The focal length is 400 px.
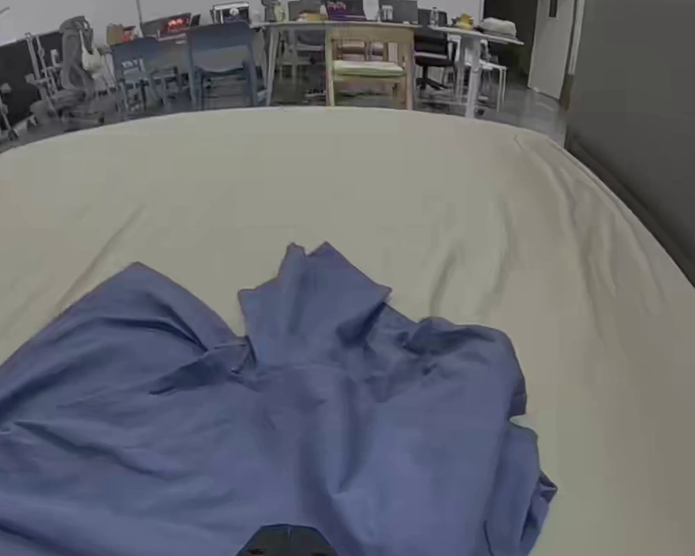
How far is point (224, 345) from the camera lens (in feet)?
1.17

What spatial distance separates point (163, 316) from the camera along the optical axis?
0.39 metres

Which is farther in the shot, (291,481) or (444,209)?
(444,209)

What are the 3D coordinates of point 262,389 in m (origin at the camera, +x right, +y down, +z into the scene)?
(-0.070, 0.091, 0.319)

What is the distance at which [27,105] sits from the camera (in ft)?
13.03

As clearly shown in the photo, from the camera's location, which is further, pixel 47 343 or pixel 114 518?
pixel 47 343

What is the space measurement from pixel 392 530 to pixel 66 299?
45.5 cm

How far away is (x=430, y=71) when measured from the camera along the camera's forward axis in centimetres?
400.0

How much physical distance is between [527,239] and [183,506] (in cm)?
55.3

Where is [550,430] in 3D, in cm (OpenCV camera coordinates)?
(18.3, 12.4, 31.2)

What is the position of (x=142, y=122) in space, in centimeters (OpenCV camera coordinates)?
(-64.1, -54.0, 116.4)

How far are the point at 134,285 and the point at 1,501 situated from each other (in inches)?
11.25

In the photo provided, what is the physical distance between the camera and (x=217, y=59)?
2598 mm

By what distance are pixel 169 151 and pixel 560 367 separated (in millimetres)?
873

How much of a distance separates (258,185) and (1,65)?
5519mm

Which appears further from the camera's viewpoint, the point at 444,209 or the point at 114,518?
the point at 444,209

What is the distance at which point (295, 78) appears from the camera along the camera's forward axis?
4.29 metres

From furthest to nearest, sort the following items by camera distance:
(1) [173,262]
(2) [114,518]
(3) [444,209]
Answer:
1. (3) [444,209]
2. (1) [173,262]
3. (2) [114,518]

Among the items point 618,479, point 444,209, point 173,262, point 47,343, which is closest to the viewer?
point 618,479

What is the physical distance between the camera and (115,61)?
2.79 m

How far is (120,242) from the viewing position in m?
0.53

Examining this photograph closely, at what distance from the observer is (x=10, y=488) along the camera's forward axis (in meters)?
0.21

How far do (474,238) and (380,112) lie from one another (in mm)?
732
